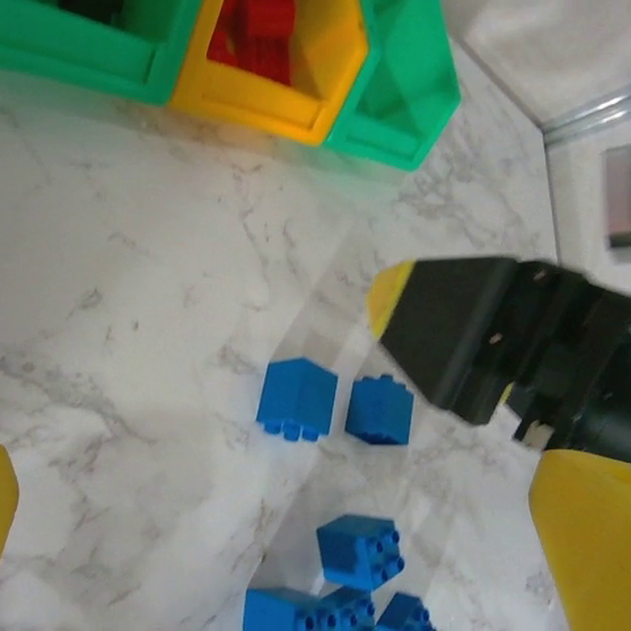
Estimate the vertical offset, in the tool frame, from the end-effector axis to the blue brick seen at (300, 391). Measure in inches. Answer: 4.4 in down
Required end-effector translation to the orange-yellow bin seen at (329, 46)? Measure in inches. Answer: 1.3 in to the right / 2.3 in up / 12.1 in forward
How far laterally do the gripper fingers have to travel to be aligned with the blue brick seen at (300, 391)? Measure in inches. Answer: 0.6 in to the right
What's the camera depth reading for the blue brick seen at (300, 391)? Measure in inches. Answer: about 11.6 in
